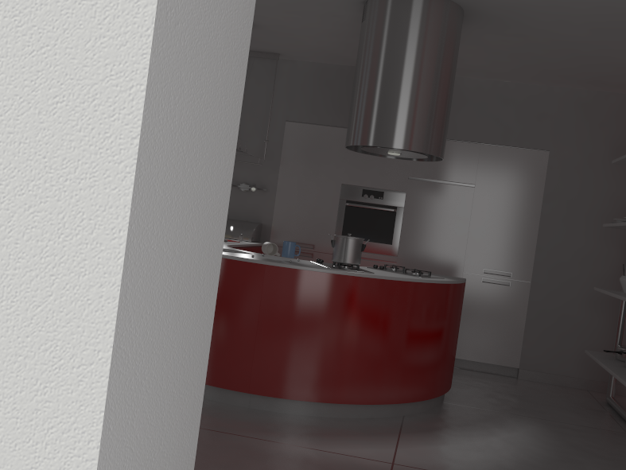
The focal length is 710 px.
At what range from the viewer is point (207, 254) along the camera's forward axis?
91cm

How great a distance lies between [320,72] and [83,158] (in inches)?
237

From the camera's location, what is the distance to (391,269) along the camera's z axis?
4.82m

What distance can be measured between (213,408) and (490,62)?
11.4 ft

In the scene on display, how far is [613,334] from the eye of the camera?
19.8ft

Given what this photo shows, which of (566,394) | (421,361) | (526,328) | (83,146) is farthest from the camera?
(526,328)

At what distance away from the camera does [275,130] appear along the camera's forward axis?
6.60 m

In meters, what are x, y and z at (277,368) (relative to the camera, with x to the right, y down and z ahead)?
(-0.21, 0.78, 4.14)

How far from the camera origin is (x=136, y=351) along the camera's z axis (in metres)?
0.73

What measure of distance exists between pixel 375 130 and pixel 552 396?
9.26ft

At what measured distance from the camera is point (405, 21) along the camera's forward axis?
13.9ft

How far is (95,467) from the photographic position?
68 cm

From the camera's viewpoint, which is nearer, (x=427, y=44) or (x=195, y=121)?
(x=195, y=121)

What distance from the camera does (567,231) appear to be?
20.1 ft

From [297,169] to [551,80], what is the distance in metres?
2.37

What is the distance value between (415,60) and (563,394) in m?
3.18

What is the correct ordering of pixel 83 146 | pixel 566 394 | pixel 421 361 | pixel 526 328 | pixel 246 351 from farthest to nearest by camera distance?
pixel 526 328, pixel 566 394, pixel 421 361, pixel 246 351, pixel 83 146

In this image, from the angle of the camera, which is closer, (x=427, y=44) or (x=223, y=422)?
(x=223, y=422)

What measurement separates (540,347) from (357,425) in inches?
106

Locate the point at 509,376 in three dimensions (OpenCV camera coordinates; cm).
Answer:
(175, 126, 624)

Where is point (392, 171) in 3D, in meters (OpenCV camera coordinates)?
(0.72, -0.58, 6.40)

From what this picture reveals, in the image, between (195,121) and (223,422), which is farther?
(223,422)

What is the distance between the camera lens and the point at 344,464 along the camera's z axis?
343 cm
